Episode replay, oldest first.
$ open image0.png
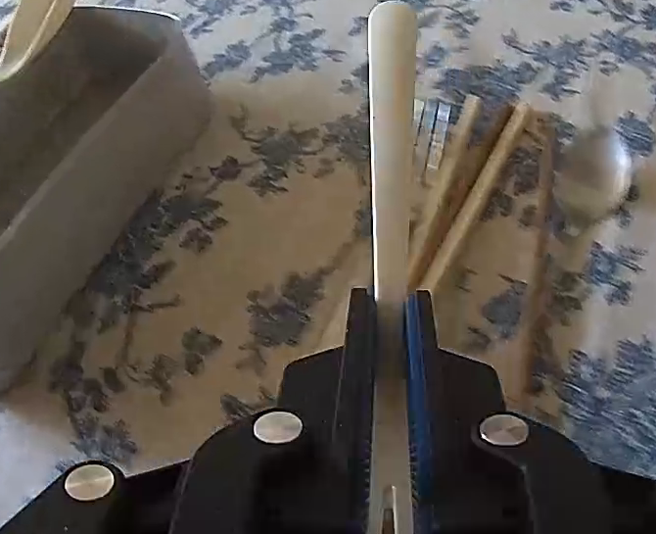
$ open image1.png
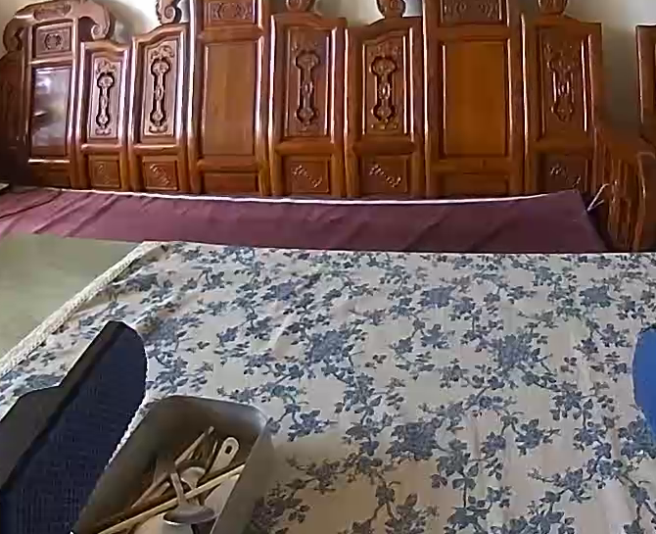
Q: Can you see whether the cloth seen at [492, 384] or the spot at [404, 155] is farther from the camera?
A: The spot at [404, 155].
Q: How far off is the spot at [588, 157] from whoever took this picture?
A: About 1470 millimetres.
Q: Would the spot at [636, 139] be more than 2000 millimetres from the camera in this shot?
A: No.
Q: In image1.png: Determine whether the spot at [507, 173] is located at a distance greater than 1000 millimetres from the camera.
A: Yes.
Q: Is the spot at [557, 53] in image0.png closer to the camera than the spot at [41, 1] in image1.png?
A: Yes.
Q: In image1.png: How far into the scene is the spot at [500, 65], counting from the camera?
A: About 1488 millimetres.
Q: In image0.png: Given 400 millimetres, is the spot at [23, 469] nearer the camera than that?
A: Yes.
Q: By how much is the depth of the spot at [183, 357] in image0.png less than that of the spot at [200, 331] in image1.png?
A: 583 millimetres.
